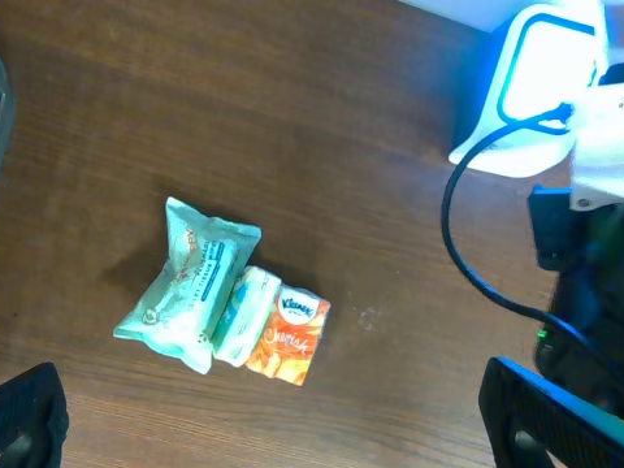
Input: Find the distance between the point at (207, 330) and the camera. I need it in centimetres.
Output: 32.5 cm.
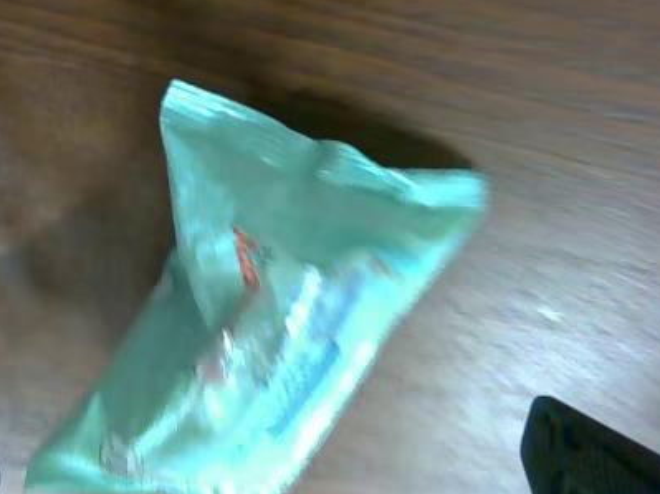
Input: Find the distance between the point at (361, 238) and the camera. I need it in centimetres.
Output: 12.6 cm.
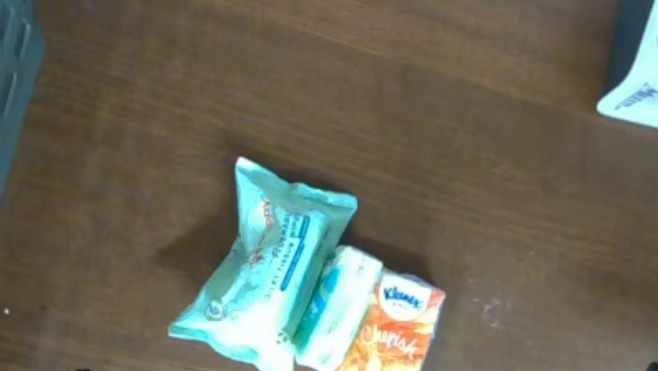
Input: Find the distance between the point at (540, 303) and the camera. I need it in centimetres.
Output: 37.8 cm.
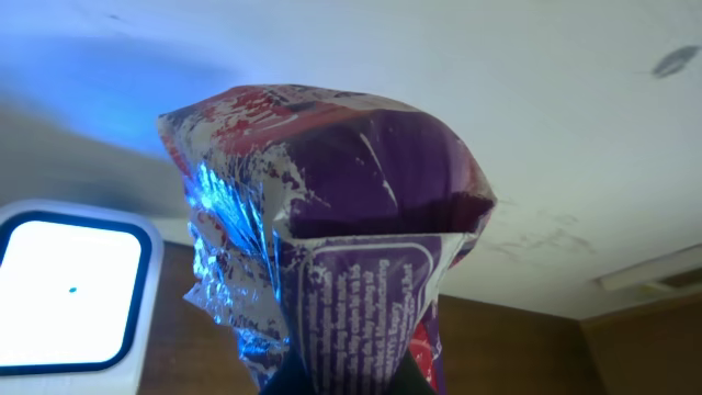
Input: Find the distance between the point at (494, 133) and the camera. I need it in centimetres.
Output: 23.5 cm.
